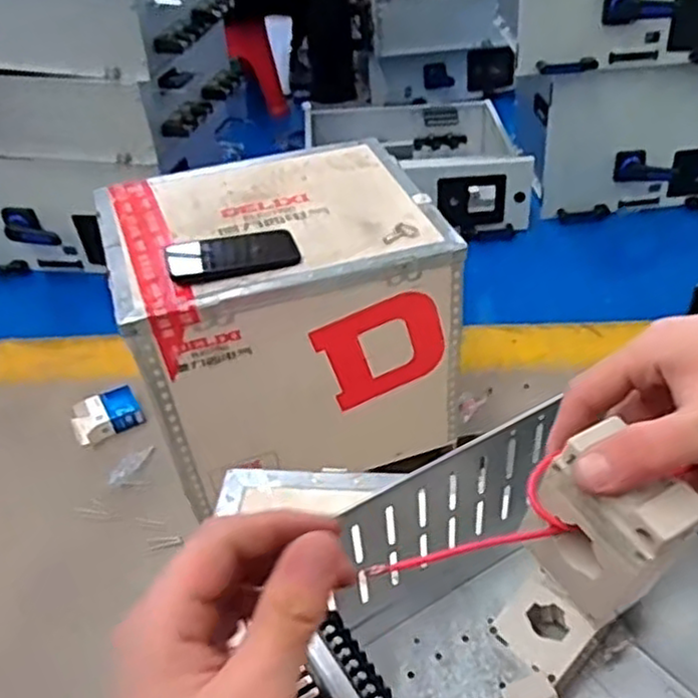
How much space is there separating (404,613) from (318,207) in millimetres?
685

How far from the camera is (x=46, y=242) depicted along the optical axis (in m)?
1.783

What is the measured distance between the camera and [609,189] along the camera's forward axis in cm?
182.2

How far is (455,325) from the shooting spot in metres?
1.034

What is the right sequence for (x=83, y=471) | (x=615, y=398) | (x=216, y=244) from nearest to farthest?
(x=615, y=398) < (x=216, y=244) < (x=83, y=471)

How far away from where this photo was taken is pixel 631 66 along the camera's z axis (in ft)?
5.360

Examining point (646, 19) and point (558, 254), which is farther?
point (558, 254)

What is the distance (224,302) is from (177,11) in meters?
0.940

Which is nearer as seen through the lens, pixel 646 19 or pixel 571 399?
pixel 571 399

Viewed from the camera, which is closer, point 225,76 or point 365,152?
point 365,152

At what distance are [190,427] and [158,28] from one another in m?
0.919

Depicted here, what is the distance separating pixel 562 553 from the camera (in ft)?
1.052

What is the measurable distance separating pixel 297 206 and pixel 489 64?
66.82 inches

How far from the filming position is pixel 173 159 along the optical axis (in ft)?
6.120

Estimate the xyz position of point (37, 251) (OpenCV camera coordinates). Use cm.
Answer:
(-72.8, -22.2, 181.7)

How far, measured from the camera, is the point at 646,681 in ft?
1.559

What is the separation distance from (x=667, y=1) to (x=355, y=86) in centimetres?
109.8

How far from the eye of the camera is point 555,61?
1.625m

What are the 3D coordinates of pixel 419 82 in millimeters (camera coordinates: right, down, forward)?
(237, -861, 2425)

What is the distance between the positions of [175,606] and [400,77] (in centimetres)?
239.1

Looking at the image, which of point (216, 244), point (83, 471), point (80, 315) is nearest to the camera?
point (216, 244)

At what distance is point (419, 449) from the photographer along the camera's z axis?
1.198 metres

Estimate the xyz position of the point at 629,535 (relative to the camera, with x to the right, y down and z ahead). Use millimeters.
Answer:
(115, 77, 278)
